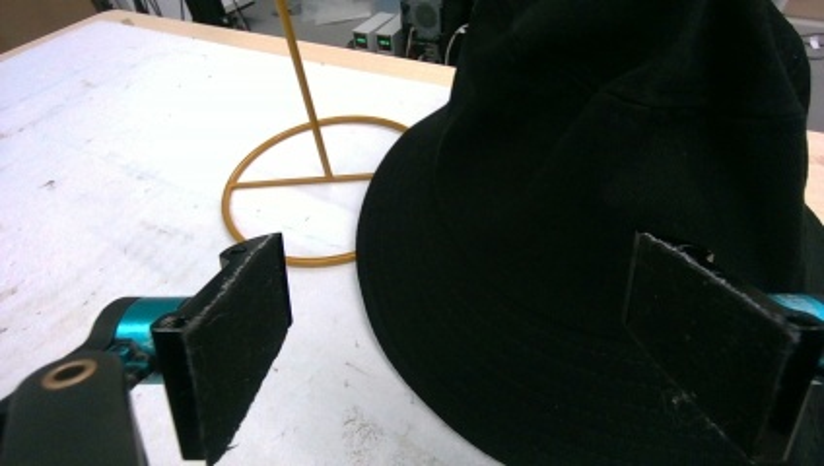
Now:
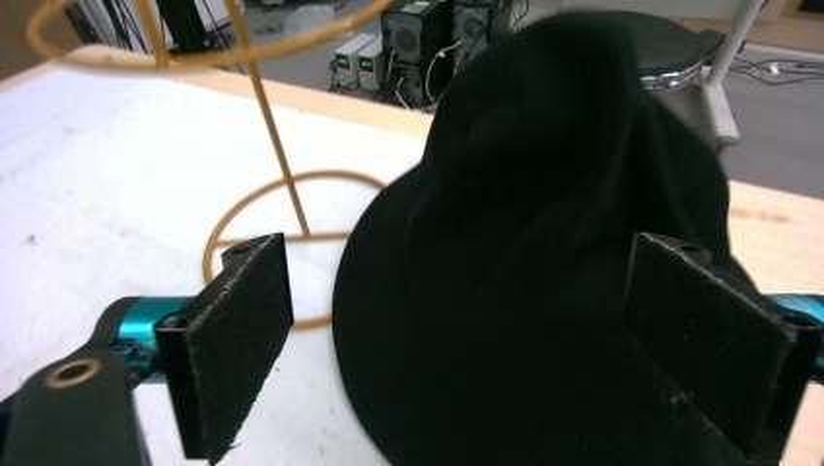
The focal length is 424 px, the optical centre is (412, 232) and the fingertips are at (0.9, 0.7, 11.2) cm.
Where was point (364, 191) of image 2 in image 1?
[387, 135]
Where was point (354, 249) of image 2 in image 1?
[376, 192]
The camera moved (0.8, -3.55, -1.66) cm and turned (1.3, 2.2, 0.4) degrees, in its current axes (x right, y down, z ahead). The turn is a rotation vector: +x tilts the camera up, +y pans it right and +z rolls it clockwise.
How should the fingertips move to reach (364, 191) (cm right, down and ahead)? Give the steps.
Same point in image 1: (387, 135)
Lens distortion: small
With the camera's turn undone = (387, 135) rotated by (-1.3, -2.2, -0.4) degrees = (370, 145)
Parallax in y = 145 - 191 = -46 px
Pixels from centre = 145 - 232 = -87 px
Depth = (focal length * move down - pixels from centre * move ahead) / parallax = (424 * (-3.55) - (-87) * (-1.66)) / (-46) = (-1505.2 - 144.42) / (-46) = -1649.62 / (-46) = 35.9 cm
Right of the camera = (x - centre x) * depth / focal length = (364 - 412) * 35.9 / 424 = -4.1 cm
Down from the camera = (y - centre y) * depth / focal length = (191 - 232) * 35.9 / 424 = -3.5 cm
Offset = (right, down, depth) - fingertips = (-4.1, -3.5, 35.9) - (0.9, 0.7, 11.2) = (-5.0, -4.2, 24.7) cm
Would the fingertips close on that exact spot? no
